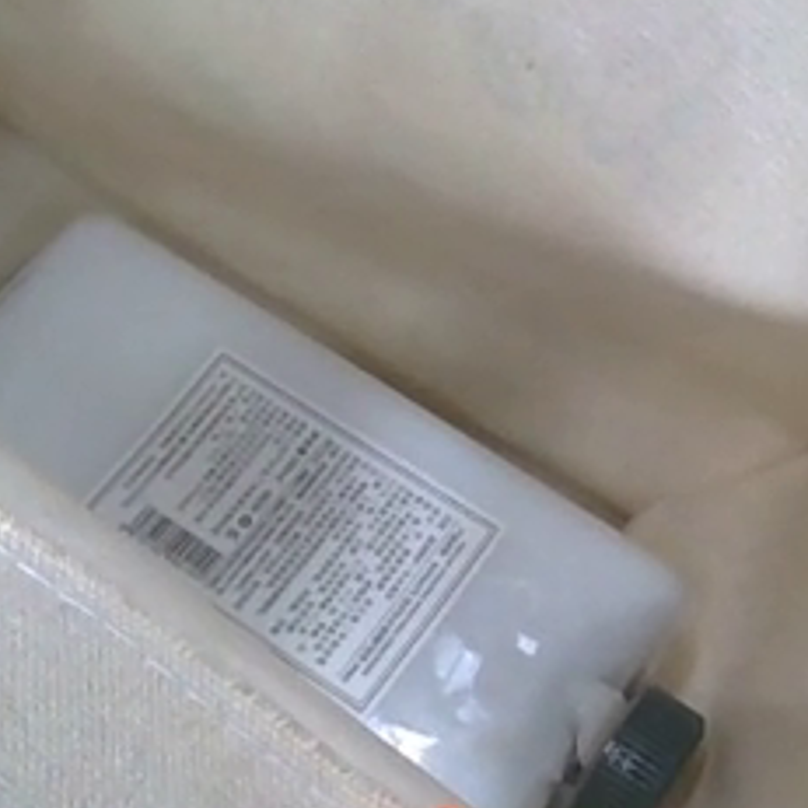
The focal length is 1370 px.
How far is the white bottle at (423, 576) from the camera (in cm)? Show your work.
Physical size ≈ 17.4 cm
Edges: (30, 268), (677, 776)
Apparent size = √((677 − 30)² + (776 − 268)²) = 823 px
Distance from the camera = focal length × physical size ÷ apparent size = 1370 × 17.4 ÷ 823 = 29.0 cm
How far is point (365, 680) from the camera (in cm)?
26.0
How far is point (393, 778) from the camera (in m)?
0.12
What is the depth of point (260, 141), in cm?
27.2
